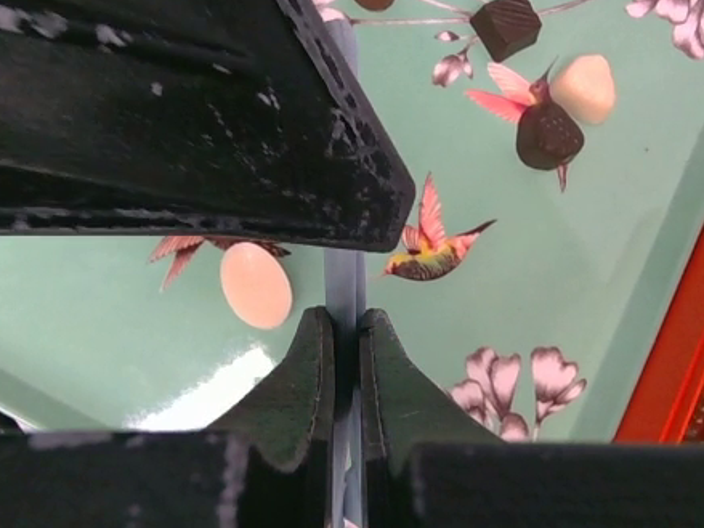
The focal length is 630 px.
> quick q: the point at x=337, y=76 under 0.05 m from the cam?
no
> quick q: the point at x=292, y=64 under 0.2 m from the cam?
yes
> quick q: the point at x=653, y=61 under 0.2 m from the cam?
no
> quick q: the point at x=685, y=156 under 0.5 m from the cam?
yes
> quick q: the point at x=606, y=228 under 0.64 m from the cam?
yes
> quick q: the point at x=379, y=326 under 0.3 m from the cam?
yes
